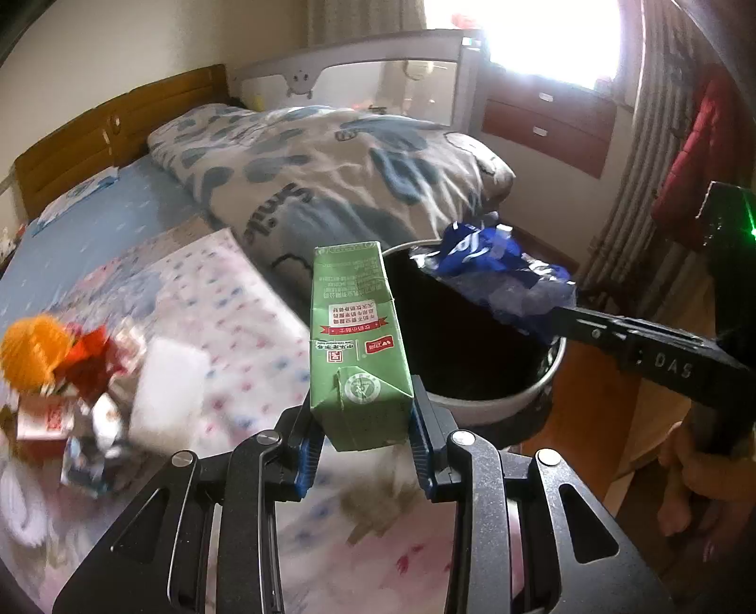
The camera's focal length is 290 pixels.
How wide is the green drink carton at [357, 350], for grasping purposes? Measure in millimetres. Just the number.
32
